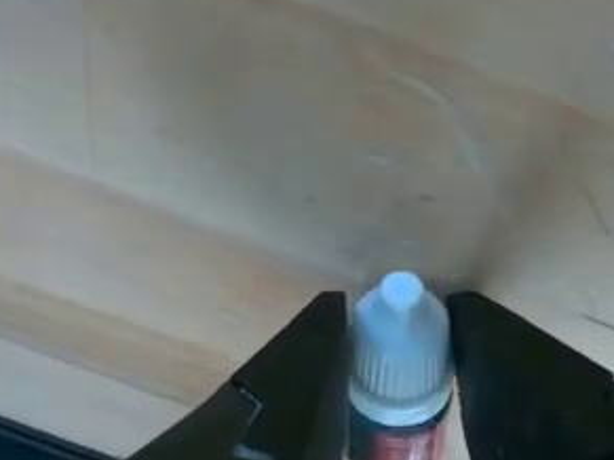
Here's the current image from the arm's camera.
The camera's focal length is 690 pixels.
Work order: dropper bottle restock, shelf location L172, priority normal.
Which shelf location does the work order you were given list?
L172
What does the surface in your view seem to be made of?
It seems to be made of light-coloured wood.
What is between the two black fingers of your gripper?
A small bottle with a pale cap is between the fingers.
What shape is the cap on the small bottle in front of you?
It is a rounded, ridged cap that narrows to a small knob at the top.
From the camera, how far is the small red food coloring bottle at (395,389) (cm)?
9.7 centimeters, roughly.
